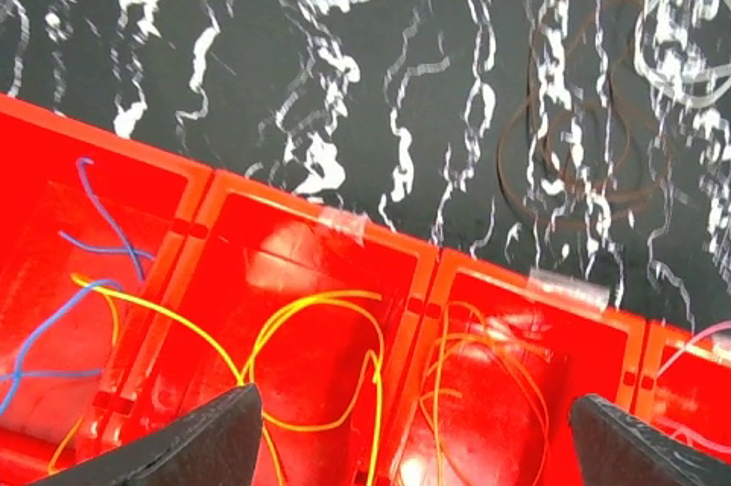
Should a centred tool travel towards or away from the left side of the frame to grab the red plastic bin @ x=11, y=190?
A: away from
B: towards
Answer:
B: towards
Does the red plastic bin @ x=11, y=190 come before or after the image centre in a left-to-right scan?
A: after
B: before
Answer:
B: before
